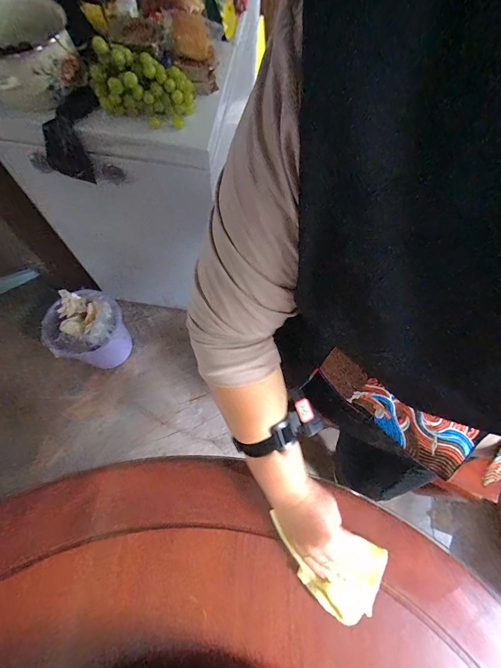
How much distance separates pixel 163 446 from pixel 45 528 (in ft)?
2.58

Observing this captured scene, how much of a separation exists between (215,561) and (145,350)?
38.20 inches

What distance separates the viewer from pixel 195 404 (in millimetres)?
1259

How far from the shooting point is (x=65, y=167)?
70.8cm

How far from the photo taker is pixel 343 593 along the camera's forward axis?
0.41 metres

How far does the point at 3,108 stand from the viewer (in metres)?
0.63

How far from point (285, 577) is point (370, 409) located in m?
0.28

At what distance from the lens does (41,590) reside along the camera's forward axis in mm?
409

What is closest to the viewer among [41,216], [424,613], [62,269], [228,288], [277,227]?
[277,227]

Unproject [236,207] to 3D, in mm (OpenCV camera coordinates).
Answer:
(-10, -90, 226)

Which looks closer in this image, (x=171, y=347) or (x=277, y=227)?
(x=277, y=227)

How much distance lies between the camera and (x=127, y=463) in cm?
47.5

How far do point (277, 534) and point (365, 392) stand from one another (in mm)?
264

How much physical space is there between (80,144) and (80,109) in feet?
0.28

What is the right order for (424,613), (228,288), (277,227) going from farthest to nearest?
(424,613)
(228,288)
(277,227)

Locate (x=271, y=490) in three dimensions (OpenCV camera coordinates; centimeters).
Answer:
(2.7, 19.8, 40.2)

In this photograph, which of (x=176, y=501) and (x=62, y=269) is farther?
(x=62, y=269)

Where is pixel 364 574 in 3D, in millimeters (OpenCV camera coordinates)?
(151, 318, 420)

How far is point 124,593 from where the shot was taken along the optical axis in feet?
1.38

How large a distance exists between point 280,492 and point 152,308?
3.756ft

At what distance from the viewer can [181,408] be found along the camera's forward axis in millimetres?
1251

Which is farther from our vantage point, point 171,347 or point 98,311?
point 171,347

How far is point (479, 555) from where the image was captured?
1.10 metres
